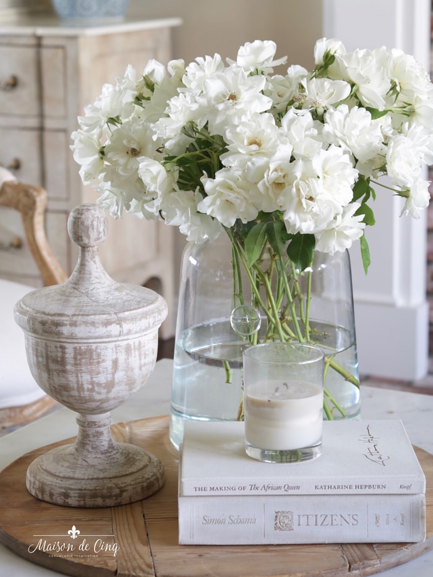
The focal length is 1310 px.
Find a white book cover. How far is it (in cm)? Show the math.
Position in the image: (301, 520)
Endpoints: (179, 522), (424, 518)
Size in the image = √((424 - 179)² + (522 - 518)²) = 245 px
Physical size ≈ 23.3 cm
Depth = focal length · physical size / size in the image = 1310 · 23.3 / 245 = 124.6 cm
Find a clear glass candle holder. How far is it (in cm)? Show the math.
Position in the image: (284, 401)
Endpoints: (282, 343), (284, 462)
Size in the image = √((284 - 282)² + (462 - 343)²) = 119 px
Physical size ≈ 11.5 cm
Depth = focal length · physical size / size in the image = 1310 · 11.5 / 119 = 126.6 cm
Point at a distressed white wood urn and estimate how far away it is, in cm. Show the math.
Position in the image: (91, 372)
Endpoints: (86, 204), (96, 506)
Size in the image = √((96 - 86)² + (506 - 204)²) = 302 px
Physical size ≈ 30.6 cm
Depth = focal length · physical size / size in the image = 1310 · 30.6 / 302 = 132.7 cm
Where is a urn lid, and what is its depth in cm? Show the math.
Position in the image: (90, 294)
Endpoints: (32, 290), (164, 318)
Size in the image = √((164 - 32)² + (318 - 290)²) = 135 px
Physical size ≈ 13.6 cm
Depth = focal length · physical size / size in the image = 1310 · 13.6 / 135 = 132.0 cm
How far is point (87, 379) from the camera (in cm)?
130.8
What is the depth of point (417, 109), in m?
1.339
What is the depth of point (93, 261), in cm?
134.6
